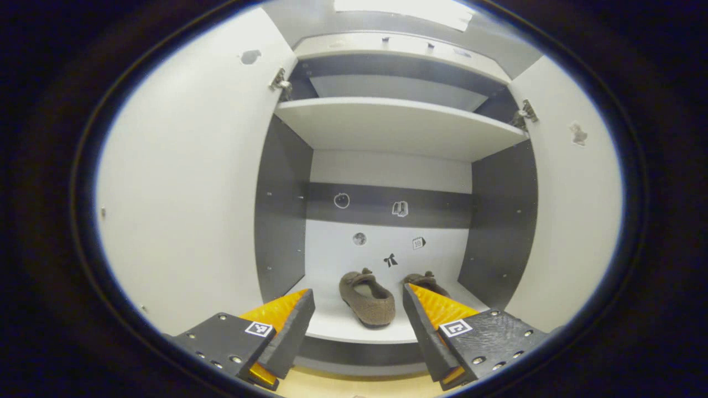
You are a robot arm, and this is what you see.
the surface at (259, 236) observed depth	11 in
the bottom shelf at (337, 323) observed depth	11 in
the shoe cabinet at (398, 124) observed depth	12 in
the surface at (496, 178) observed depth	14 in
